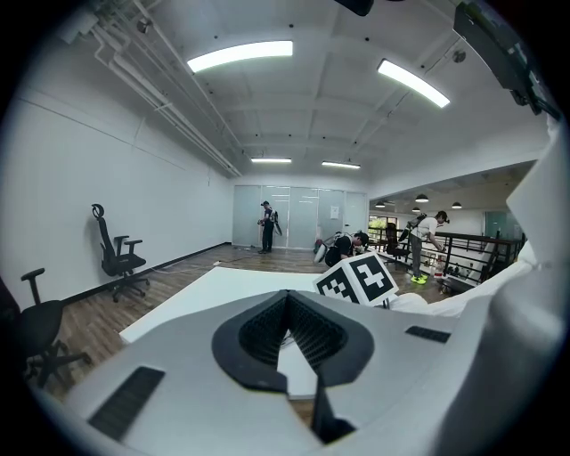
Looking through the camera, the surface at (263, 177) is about 475.0 centimeters away.
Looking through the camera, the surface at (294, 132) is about 343.4 centimeters away.
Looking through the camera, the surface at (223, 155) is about 363.2 centimeters away.
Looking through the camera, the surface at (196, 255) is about 299.9 centimeters away.
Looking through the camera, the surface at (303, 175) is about 471.4 centimeters away.
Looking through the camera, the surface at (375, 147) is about 347.6 centimeters away.
